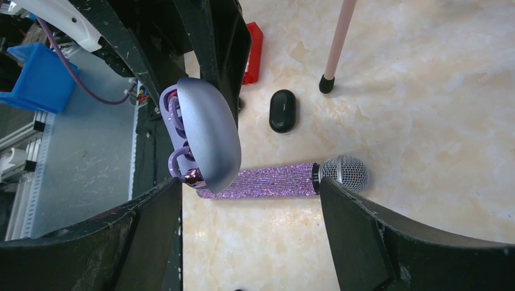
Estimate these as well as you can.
the microphone at (292,180) forward separation from the gripper tips along the gripper's pointing direction = 9 centimetres
the microphone at (292,180) lateral side relative to the gripper = Right
